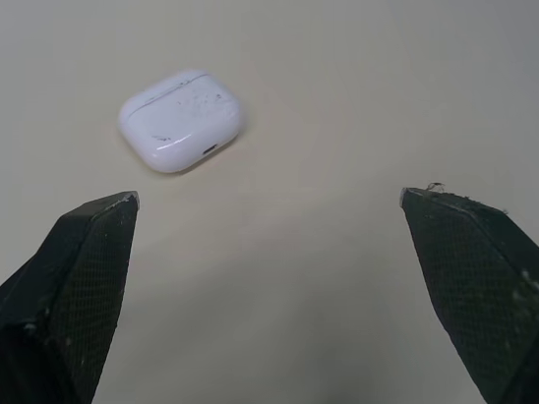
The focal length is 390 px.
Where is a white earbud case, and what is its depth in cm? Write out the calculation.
Location: (186, 117)
Endpoints: (133, 148), (230, 91)
Span in pixels = √((230 − 133)² + (148 − 91)²) = 113 px
Real span ≈ 4.9 cm
Distance from the camera = focal length × real span ÷ span in pixels = 390 × 4.9 ÷ 113 = 16.9 cm
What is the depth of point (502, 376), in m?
0.06
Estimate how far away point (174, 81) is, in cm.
17.5
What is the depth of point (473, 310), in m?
0.07
